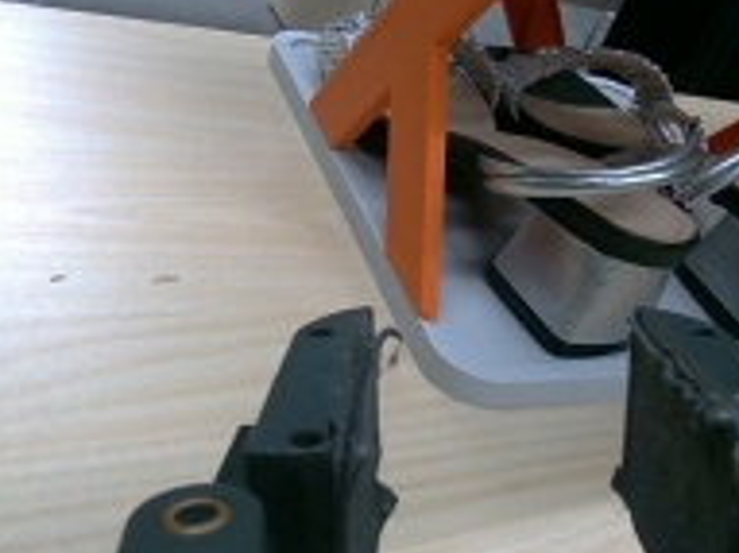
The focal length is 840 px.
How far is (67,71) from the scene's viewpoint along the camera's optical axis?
1.225 ft

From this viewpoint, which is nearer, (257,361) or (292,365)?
(292,365)

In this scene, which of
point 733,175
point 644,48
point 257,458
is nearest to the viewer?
point 257,458

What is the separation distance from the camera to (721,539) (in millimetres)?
74

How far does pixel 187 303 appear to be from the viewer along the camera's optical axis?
27.5 centimetres

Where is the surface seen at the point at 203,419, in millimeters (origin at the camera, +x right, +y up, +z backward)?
(-46, -40, -239)

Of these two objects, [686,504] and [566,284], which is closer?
[686,504]

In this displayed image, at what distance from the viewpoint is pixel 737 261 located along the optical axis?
0.33 m

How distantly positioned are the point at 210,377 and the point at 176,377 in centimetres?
1.0

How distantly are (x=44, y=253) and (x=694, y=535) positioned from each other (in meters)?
0.24

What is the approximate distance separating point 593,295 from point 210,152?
169mm

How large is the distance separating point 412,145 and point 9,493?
0.538 feet

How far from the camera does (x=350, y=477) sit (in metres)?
0.08

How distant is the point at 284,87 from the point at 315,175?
0.07 metres

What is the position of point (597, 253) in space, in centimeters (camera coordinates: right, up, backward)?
(7.6, 0.8, -27.5)

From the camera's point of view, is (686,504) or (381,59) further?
(381,59)

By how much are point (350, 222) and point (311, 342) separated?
241mm

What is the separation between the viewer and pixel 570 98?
0.45 metres

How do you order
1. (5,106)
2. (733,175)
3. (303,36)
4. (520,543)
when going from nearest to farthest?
(520,543) < (733,175) < (5,106) < (303,36)

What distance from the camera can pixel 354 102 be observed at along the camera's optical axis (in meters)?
0.34

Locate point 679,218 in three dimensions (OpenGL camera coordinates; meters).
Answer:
(0.109, 0.020, -0.287)

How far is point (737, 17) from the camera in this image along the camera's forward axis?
1340 millimetres

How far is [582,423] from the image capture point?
282mm
